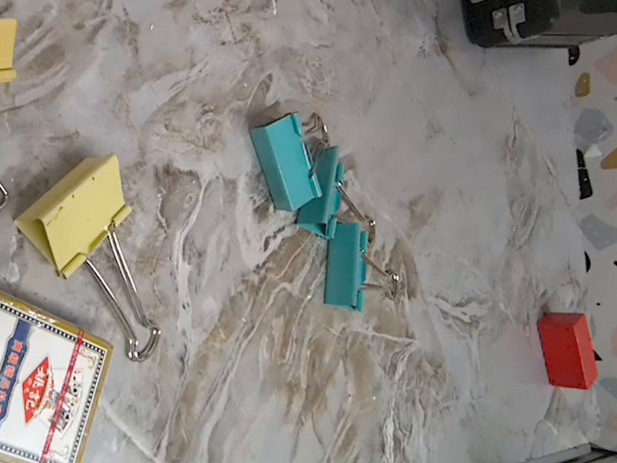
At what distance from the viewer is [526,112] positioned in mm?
692

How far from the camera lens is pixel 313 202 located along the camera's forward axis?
0.40 m

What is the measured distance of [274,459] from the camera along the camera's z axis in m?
0.37

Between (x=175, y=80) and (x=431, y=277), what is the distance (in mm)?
277

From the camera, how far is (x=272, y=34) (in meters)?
0.40

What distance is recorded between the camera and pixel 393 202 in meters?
0.49

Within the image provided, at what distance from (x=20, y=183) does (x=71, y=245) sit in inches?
1.42

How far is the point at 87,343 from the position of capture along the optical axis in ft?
0.83

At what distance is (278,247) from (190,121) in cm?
9.6

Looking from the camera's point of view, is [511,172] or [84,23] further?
[511,172]

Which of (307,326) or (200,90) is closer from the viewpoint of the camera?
(200,90)

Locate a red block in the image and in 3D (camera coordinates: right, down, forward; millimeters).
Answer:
(568, 349), at (214, 97, 671)

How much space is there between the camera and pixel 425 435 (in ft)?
1.67

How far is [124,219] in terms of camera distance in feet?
0.96

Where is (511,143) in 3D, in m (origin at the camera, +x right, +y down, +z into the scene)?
(0.171, -0.078, 0.660)

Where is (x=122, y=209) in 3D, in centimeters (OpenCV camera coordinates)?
(-8.6, -0.9, 27.8)

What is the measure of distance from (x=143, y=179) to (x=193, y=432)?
129 millimetres

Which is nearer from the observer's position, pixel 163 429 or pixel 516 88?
pixel 163 429
